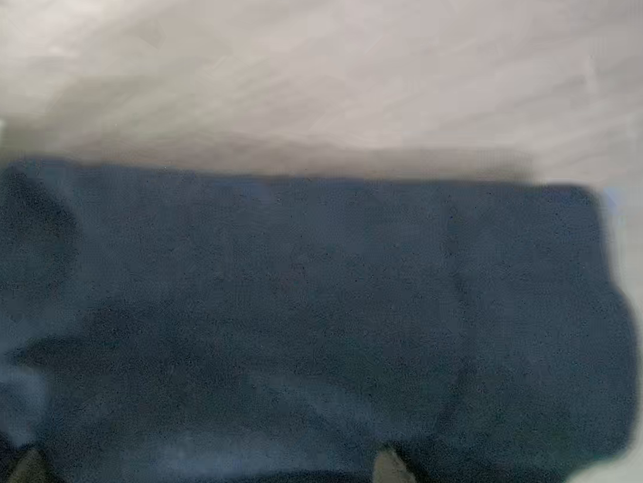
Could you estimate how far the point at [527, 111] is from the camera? Roughly 0.082 m
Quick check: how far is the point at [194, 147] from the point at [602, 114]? Roughly 0.073 m
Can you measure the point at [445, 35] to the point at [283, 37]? Roughly 0.028 m
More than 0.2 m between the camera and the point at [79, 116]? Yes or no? No
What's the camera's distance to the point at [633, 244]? Roughly 0.092 m
